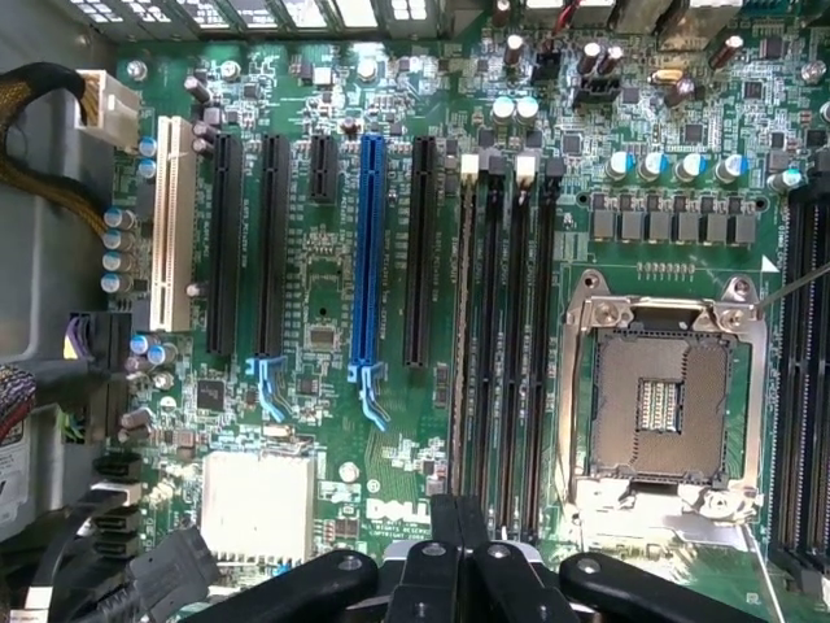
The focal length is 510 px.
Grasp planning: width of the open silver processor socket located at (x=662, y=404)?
3.0 in
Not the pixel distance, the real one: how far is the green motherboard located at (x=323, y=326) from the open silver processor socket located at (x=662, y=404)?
5.5 in
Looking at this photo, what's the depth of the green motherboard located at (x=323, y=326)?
8.4 in
